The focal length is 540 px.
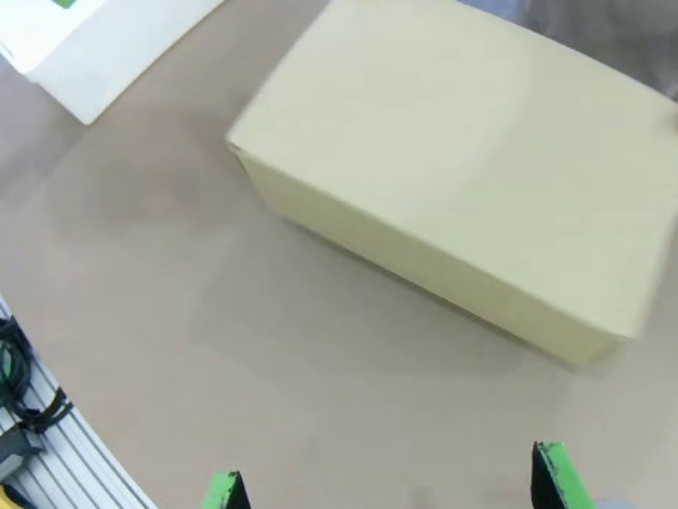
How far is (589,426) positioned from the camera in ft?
1.474

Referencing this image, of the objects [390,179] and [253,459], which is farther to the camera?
[253,459]

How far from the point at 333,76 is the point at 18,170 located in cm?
49.0

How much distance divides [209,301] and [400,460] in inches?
9.80

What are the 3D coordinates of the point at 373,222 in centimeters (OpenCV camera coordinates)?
(2.6, -2.4, 40.0)

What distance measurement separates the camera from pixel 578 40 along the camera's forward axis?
2.057 feet

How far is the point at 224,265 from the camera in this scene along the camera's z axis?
21.83 inches

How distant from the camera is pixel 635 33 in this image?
542mm

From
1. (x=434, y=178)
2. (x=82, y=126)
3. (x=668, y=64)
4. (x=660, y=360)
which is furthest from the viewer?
(x=82, y=126)

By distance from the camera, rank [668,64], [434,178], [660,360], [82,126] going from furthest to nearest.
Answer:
1. [82,126]
2. [668,64]
3. [660,360]
4. [434,178]

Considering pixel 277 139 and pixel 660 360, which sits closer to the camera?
pixel 277 139

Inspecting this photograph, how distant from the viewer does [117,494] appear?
62.6 centimetres

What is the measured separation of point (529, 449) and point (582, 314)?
0.179 m

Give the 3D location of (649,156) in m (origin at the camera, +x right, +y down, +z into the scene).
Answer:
(0.240, -0.080, 0.367)

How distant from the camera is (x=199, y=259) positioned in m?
0.561

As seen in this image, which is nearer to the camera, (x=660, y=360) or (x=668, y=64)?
(x=660, y=360)

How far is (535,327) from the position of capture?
0.417m

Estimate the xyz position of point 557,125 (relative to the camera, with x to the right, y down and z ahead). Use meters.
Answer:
(0.167, -0.103, 0.385)

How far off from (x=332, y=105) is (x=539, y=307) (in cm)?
22.2

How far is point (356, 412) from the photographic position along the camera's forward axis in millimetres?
488

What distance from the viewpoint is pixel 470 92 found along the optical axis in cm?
40.4

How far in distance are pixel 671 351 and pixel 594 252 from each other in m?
0.208

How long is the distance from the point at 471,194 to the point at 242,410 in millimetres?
300
